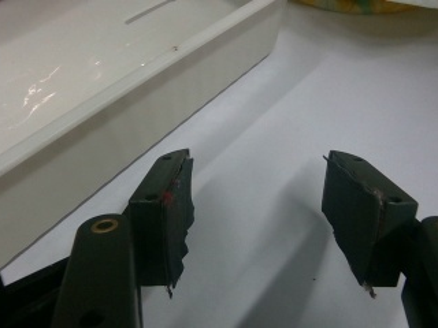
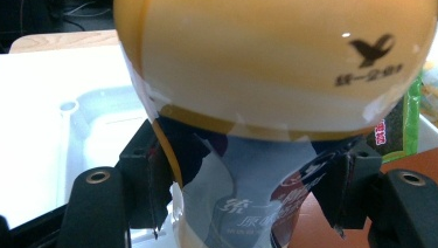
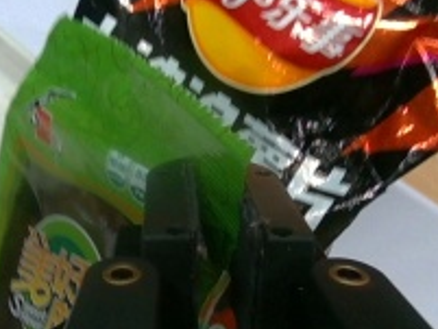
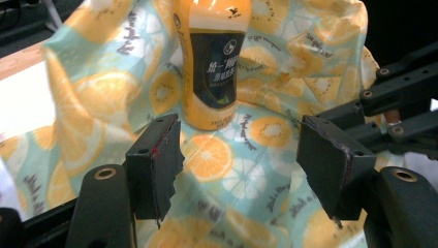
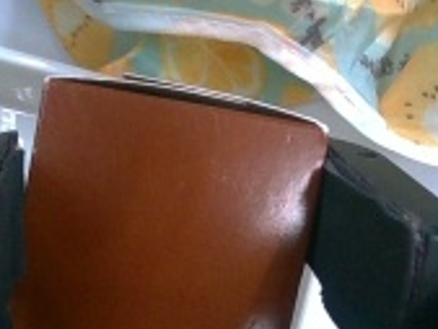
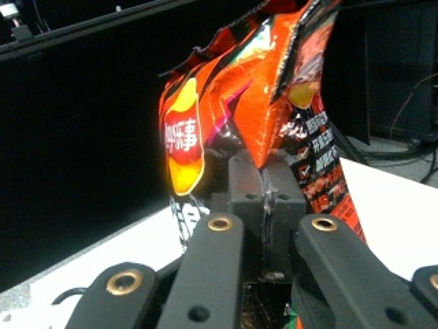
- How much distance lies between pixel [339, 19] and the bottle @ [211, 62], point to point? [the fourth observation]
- 10.0 centimeters
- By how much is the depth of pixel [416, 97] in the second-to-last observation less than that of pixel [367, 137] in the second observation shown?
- 4.1 centimeters
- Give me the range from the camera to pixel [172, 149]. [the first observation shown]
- 12.4 centimeters
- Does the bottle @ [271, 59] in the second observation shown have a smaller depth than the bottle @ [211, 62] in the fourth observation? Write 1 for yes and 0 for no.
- 1
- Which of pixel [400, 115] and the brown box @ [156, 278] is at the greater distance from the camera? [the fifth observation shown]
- pixel [400, 115]
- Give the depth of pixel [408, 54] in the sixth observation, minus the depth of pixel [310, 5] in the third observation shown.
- 108.6 centimeters
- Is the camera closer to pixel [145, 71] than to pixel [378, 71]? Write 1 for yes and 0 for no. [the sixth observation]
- 1
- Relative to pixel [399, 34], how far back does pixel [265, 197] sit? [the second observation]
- 2.4 centimeters
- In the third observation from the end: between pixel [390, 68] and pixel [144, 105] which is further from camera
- pixel [144, 105]
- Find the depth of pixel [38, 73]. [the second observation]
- 28.8 centimeters
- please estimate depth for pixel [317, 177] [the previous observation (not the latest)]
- 9.3 centimeters
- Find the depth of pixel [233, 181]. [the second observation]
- 6.9 centimeters
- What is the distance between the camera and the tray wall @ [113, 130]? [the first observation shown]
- 9.6 centimeters
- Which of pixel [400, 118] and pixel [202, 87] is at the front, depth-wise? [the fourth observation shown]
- pixel [400, 118]
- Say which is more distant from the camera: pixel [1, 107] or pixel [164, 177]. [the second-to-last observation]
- pixel [1, 107]
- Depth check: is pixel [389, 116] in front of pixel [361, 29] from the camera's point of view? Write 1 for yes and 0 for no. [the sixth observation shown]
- 0
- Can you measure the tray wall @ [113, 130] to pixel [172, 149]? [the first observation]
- 3.2 centimeters
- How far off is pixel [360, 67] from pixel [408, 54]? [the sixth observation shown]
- 20.0 centimeters
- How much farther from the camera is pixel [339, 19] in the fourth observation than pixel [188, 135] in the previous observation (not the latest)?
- 7.9 centimeters
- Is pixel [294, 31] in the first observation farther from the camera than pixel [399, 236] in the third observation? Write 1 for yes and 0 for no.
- 0
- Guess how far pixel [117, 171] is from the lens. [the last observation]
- 116.2 centimeters
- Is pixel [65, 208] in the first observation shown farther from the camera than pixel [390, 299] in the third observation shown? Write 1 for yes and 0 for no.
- 1
